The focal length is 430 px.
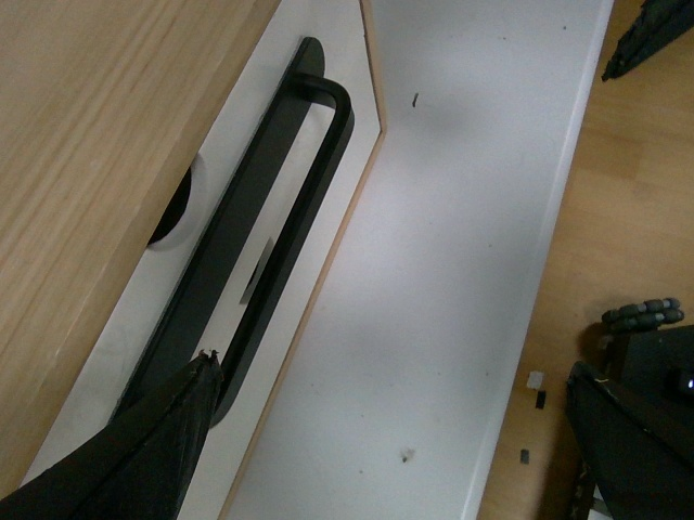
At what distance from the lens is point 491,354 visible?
307mm

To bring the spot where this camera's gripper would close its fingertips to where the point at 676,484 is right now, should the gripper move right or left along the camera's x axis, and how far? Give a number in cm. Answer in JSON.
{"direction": "right", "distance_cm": 4.6}

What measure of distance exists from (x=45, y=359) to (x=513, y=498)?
98.9cm

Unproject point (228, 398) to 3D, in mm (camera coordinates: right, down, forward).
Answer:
(-47, 52, 170)

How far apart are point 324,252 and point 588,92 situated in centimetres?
26.3

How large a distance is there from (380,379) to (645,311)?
77.5 cm

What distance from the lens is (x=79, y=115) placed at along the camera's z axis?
0.151 metres

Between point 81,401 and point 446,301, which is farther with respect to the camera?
point 446,301

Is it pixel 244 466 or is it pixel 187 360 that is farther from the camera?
pixel 244 466

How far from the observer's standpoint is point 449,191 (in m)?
0.353

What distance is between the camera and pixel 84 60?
0.159 m

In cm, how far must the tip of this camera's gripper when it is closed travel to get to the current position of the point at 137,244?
8.9

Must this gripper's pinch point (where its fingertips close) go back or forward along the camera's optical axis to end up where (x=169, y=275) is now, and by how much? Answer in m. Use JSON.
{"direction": "forward", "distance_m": 0.063}

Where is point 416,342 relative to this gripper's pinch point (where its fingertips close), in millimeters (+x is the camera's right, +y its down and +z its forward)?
(43, 35, 218)

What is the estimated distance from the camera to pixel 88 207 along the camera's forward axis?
139mm

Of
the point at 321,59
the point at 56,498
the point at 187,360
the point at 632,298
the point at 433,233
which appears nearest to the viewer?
the point at 56,498

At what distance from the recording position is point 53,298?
0.439 feet

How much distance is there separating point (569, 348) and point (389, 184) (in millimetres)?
791

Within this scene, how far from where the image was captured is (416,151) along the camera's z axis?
0.371 meters

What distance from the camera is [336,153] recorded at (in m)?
0.196

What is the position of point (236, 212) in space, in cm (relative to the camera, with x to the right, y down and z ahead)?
(-4.7, -2.3, 18.6)

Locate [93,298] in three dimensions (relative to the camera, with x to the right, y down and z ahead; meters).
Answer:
(-0.078, 0.010, 0.133)

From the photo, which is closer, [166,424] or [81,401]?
[166,424]

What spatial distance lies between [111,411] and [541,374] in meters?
0.972

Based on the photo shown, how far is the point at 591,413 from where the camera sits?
0.297 feet

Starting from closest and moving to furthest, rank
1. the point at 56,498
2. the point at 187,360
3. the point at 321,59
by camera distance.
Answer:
the point at 56,498 → the point at 187,360 → the point at 321,59

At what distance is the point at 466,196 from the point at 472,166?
2.8 centimetres
